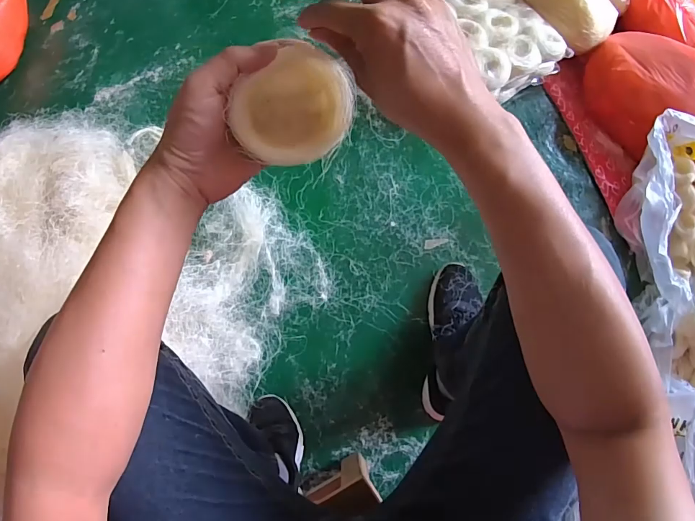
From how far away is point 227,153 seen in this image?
308mm

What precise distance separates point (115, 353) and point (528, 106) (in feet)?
3.427

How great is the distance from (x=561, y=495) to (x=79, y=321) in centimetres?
42.7

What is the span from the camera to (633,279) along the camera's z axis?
2.995 ft

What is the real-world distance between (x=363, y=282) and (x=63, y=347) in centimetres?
65.2

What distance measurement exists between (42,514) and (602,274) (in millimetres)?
382

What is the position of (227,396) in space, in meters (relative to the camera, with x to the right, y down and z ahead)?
(-0.213, 0.245, 0.750)

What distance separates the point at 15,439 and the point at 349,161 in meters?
0.806

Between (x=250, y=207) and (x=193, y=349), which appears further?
(x=250, y=207)

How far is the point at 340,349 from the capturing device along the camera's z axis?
0.820 metres

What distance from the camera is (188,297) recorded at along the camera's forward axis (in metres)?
0.687

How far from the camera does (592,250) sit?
0.869 feet

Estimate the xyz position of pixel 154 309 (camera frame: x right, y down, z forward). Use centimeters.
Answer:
(-13.2, 3.3, 28.3)

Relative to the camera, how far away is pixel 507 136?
0.842 ft

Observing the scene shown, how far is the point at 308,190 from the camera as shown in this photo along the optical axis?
35.25 inches

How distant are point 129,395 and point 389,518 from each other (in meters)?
0.298

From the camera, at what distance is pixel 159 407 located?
12.67 inches

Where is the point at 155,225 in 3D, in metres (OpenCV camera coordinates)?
(-0.130, -0.026, 0.285)

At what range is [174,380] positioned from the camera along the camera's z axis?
350 mm
